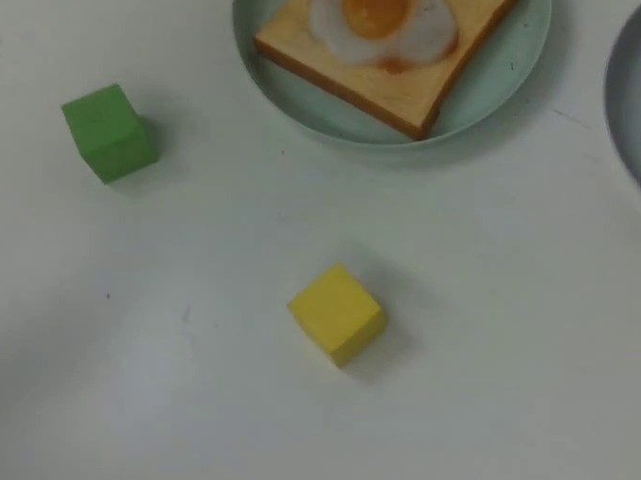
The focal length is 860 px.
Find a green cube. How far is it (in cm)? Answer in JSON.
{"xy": [111, 135], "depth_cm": 47.3}
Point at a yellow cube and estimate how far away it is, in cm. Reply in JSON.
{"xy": [338, 312], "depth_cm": 43.1}
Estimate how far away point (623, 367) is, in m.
0.443
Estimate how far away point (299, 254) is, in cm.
47.9
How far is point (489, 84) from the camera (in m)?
0.499
